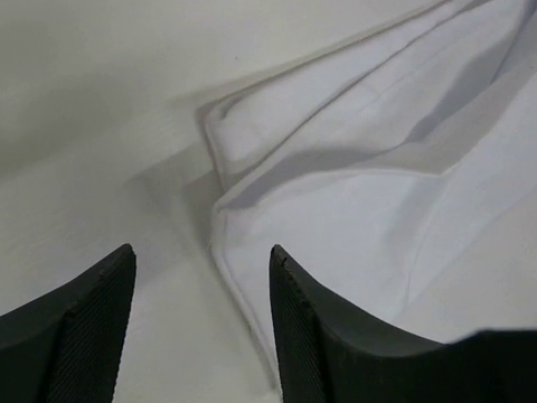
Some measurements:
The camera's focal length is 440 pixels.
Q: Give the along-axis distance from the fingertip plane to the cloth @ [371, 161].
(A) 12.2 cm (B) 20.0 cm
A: A
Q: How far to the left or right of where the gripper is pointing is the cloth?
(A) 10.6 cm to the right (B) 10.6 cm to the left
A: A
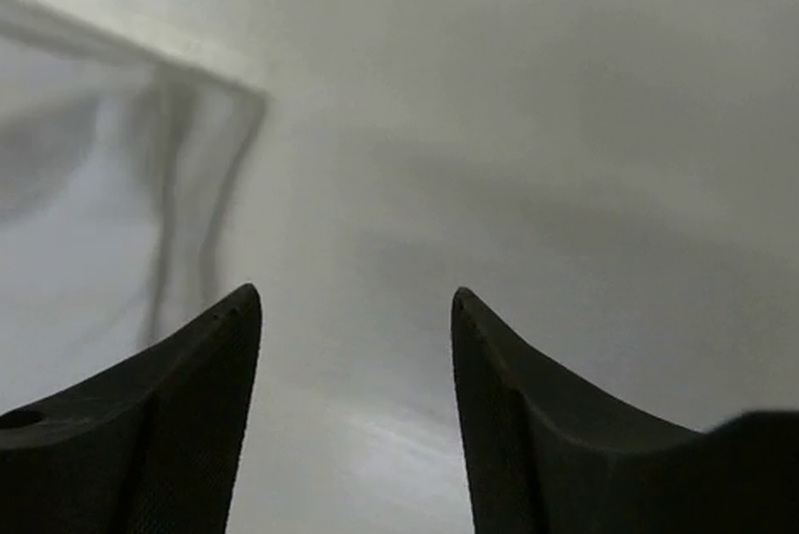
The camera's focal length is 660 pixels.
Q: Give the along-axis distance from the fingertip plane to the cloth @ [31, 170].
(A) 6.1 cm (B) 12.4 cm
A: A
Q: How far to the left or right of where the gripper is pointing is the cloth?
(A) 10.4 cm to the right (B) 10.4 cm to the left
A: B
